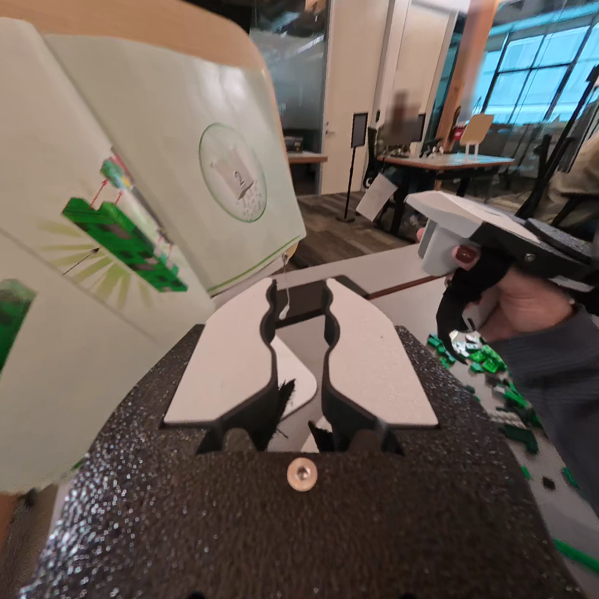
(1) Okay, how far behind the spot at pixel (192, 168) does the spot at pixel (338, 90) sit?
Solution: roughly 338.7cm
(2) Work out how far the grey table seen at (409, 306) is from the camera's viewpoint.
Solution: roughly 51.4cm
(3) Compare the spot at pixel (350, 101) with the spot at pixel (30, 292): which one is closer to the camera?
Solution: the spot at pixel (30, 292)
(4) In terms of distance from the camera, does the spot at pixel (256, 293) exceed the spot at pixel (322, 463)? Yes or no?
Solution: yes
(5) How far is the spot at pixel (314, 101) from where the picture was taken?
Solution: roughly 354.8cm
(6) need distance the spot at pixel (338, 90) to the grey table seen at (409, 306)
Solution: roughly 430.8cm
